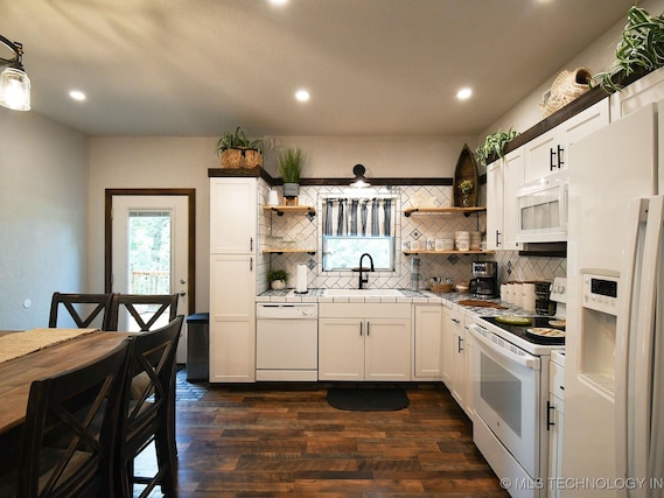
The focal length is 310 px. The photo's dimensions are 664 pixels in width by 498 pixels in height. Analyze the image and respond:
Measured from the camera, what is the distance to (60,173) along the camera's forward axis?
3491 millimetres

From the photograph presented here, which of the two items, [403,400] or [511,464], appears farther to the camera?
[403,400]

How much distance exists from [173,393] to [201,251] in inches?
84.9

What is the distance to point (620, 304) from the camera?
2.83ft

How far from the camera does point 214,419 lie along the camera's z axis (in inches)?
104

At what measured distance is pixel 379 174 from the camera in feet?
12.3

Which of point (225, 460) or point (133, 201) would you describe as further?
point (133, 201)

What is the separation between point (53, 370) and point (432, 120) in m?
3.54

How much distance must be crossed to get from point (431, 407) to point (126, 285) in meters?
3.70

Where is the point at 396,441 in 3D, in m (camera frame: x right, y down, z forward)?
(0.48, 1.44, 2.30)

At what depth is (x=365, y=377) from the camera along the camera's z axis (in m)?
3.14

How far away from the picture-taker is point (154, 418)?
165 centimetres

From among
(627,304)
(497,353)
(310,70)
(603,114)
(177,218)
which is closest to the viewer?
(627,304)

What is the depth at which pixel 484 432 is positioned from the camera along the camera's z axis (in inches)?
79.2

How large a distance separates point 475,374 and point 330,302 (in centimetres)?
147

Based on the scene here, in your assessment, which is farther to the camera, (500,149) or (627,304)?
(500,149)

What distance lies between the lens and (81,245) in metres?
3.79

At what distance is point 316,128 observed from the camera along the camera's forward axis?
3.52m

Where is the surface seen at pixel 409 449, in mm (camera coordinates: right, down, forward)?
(555, 1441, 2207)

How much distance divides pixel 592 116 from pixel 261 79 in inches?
88.3

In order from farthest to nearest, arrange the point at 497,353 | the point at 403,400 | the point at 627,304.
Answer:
the point at 403,400, the point at 497,353, the point at 627,304

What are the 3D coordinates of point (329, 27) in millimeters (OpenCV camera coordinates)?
(-12, -1362, 1899)

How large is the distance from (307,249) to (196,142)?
1889mm
